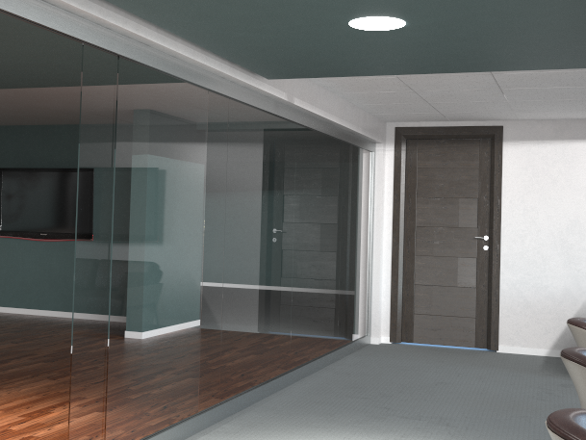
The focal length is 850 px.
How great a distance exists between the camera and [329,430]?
4819 mm

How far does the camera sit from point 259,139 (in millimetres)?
5463

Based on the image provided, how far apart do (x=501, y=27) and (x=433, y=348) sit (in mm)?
5031

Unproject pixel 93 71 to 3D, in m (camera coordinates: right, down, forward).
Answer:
(-0.85, -0.63, 3.60)

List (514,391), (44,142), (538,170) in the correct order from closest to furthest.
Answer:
1. (514,391)
2. (538,170)
3. (44,142)

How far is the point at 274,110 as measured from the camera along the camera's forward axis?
5.67 metres

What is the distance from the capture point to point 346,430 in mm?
4837

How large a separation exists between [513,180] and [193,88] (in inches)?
177

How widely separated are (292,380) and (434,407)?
3.60 ft

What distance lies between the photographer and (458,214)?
8371 millimetres

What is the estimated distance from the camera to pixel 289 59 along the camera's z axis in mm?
4571

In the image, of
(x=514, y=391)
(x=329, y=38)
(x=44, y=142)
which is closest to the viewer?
(x=329, y=38)

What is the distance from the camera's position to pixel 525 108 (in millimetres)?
7343

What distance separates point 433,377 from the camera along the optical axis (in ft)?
21.9

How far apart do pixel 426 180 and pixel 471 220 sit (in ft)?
1.93

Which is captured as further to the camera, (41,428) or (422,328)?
(422,328)

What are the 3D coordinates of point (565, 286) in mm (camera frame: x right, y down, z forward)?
(2503, 608, 8010)

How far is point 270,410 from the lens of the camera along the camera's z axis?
5276 mm

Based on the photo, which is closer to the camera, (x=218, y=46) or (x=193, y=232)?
(x=218, y=46)

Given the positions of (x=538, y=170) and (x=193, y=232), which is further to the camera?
(x=538, y=170)

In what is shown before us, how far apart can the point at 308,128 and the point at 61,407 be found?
2712 millimetres

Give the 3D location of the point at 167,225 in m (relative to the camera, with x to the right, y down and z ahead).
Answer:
(-0.63, 0.03, 4.28)

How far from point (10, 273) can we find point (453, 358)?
532cm
